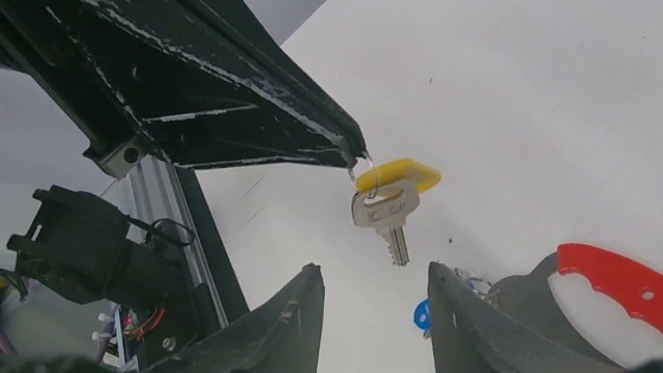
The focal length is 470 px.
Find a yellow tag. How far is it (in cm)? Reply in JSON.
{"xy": [387, 173], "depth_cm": 15.8}
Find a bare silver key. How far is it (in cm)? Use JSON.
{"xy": [385, 215], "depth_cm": 16.3}
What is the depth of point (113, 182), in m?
0.722
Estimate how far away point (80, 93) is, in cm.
16.6
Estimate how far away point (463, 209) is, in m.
0.356
